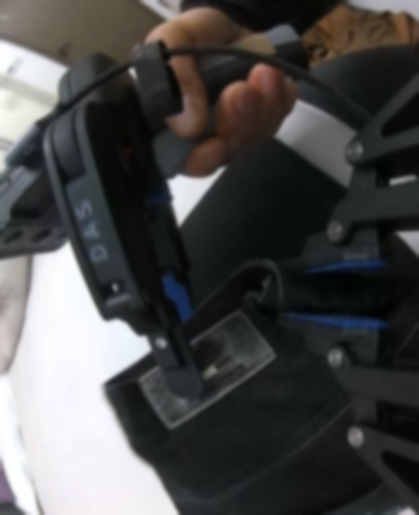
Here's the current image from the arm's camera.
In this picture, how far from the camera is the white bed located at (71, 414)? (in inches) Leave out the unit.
16.0

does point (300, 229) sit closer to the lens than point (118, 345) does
Yes

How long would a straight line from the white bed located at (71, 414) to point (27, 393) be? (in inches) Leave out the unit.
18.4

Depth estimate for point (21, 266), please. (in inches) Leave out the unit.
32.2

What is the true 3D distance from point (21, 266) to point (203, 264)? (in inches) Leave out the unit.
35.4

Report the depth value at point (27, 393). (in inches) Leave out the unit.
26.3

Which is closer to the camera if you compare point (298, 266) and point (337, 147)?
point (298, 266)

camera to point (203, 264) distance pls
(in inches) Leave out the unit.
10.1

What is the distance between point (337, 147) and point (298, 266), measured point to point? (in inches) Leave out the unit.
6.5

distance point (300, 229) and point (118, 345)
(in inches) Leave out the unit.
10.9

